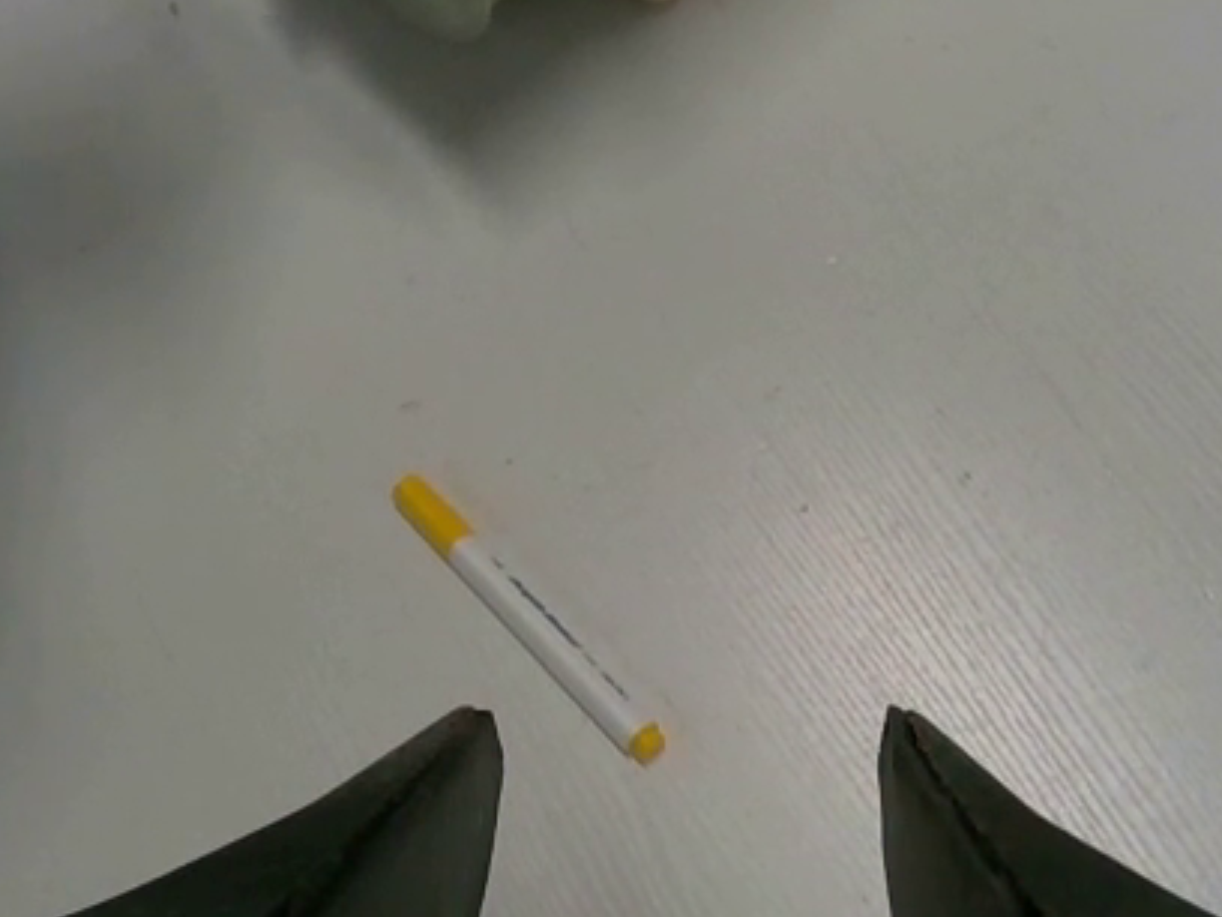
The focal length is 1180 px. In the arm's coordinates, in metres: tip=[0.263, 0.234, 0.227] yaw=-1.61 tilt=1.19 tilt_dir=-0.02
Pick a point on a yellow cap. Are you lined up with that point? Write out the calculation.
Yellow cap: pixel (432, 516)
Where the gripper would land, going straight down: (754, 875)
Gap right in the picture ~ -0.104 m
Gap up in the picture ~ 0.112 m
Picture right, in the arm's axes = (cos(yaw), sin(yaw)) = (cos(-1.61), sin(-1.61)) = (-0.039, -0.999)
Picture up, in the arm's axes = (-sin(yaw), cos(yaw)) = (0.999, -0.039)
Move = gap right * picture right + gap up * picture up = -0.104 * (-0.039, -0.999) + 0.112 * (0.999, -0.039) = (0.116, 0.100) m
New position = tip + move = (0.263, 0.234) + (0.116, 0.100) = (0.379, 0.334) m
Distance to move = sqrt(0.116**2 + 0.100**2) = 0.153 m
Lined up (within 0.02 m)? 0.153 >= 0.02, so no
